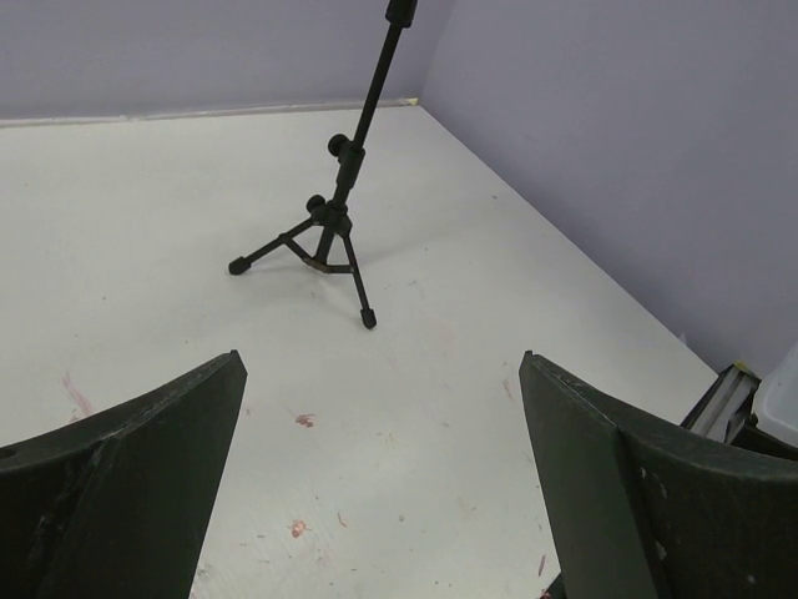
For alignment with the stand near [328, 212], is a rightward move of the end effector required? No.
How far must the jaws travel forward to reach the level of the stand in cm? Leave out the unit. 30.4
